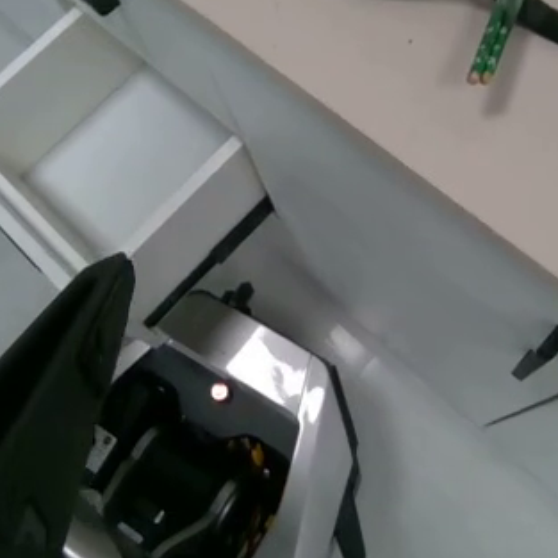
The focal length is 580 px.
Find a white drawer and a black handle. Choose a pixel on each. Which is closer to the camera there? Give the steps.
White drawer: pixel (109, 172), depth ≈ 83.6 cm
Black handle: pixel (104, 2), depth ≈ 55.2 cm
Comparison: 55.2 < 83.6
Closer: black handle
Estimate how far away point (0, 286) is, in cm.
123.6
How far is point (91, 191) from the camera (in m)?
0.835
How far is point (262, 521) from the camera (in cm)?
88.7
